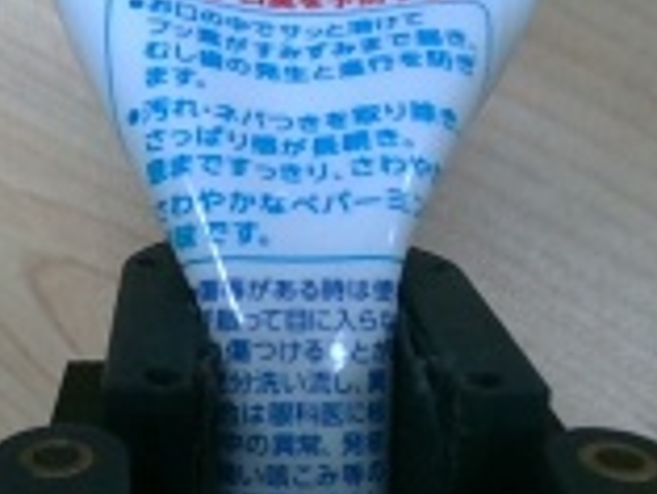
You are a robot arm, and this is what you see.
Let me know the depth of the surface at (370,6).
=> Roughly 0.094 metres.
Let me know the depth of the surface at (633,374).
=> Roughly 0.144 metres.
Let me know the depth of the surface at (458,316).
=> Roughly 0.090 metres.
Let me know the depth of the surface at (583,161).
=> Roughly 0.150 metres.
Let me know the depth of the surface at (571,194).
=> Roughly 0.149 metres.
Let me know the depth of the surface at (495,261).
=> Roughly 0.147 metres.
